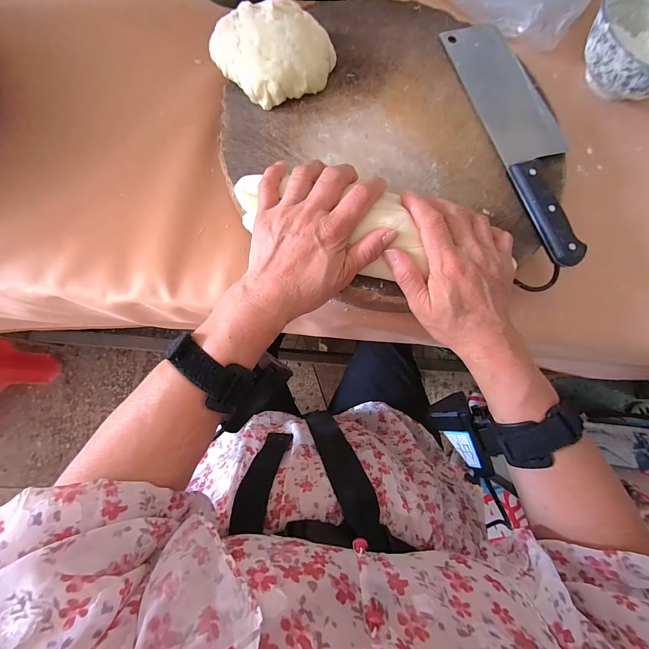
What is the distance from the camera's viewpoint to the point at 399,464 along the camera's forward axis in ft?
0.97

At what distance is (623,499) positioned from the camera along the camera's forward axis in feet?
0.72

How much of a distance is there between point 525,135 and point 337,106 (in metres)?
0.20

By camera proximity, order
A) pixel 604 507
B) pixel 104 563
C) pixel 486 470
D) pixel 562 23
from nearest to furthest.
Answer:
1. pixel 104 563
2. pixel 604 507
3. pixel 486 470
4. pixel 562 23

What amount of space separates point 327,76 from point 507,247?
0.804 feet

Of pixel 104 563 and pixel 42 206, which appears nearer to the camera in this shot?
pixel 104 563

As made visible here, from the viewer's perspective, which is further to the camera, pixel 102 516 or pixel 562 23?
pixel 562 23

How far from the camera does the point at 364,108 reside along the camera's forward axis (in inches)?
12.20

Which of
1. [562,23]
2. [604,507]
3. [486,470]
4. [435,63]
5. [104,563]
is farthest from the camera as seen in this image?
[562,23]

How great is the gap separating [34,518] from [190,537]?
0.08m

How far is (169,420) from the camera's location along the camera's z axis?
0.20 meters

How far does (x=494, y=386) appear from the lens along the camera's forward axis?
0.24 m

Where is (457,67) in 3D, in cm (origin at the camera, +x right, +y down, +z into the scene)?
(14.6, -28.3, 32.9)

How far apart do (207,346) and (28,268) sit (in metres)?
0.22

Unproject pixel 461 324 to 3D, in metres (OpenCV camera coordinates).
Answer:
(0.109, 0.000, 0.237)

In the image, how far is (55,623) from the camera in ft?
0.42

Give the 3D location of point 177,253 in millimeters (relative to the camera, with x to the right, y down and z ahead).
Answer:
(-146, -71, 297)

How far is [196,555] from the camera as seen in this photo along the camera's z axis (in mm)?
164

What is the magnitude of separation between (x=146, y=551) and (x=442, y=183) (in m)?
0.38

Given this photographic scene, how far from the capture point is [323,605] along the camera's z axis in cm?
16.1

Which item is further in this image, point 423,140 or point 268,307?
point 423,140

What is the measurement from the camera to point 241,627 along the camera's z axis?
14.5cm

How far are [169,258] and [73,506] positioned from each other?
210 mm
